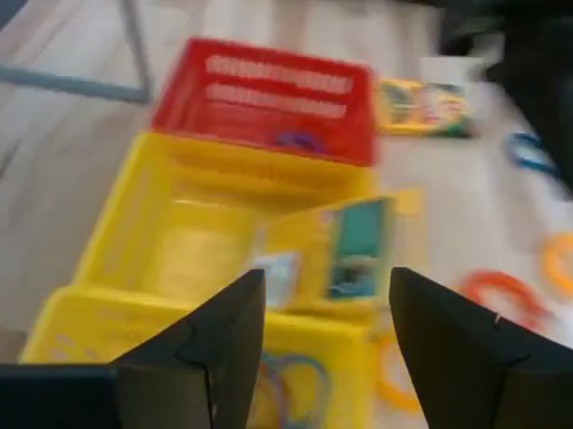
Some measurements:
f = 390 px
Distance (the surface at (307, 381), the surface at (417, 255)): 13.0 cm
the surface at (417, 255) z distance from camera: 28.8 cm
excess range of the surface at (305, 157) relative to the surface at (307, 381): 3.6 cm
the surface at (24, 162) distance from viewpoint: 29.4 cm
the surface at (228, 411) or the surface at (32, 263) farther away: The surface at (32, 263)
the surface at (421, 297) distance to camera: 8.5 cm
